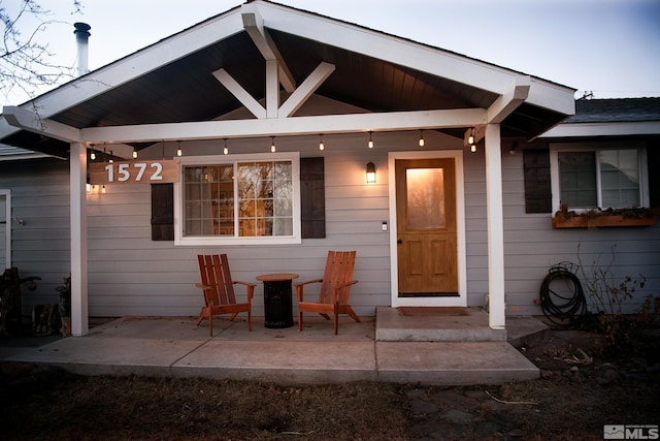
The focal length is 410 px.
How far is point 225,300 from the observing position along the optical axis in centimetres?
486

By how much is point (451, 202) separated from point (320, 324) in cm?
222

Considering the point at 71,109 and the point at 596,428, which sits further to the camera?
the point at 71,109

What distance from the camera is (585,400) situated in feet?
9.64

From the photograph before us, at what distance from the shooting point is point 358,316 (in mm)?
5184

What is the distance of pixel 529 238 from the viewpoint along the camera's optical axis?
508 centimetres

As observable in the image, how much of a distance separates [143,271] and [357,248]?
289cm

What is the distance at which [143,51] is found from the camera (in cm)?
388

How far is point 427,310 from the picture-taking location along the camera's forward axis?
16.0 ft

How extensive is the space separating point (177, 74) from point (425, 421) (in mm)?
3891

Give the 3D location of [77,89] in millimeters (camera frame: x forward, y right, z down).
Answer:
(3941, -2408, -1251)

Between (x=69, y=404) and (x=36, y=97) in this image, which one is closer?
(x=69, y=404)

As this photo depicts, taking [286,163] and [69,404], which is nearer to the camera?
[69,404]

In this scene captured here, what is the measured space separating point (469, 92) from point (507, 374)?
2.51 metres

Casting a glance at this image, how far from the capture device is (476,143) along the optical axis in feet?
16.4

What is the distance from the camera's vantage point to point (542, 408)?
282 cm

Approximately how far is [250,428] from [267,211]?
3156 mm

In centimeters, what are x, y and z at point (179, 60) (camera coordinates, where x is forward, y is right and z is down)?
(401, -146, -155)

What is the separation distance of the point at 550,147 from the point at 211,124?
158 inches

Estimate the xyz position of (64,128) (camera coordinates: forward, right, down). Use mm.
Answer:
(4242, -2730, -944)

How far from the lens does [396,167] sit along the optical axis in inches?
207

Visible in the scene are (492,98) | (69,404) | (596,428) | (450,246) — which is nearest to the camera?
(596,428)

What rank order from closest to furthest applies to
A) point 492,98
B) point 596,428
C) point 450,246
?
point 596,428, point 492,98, point 450,246
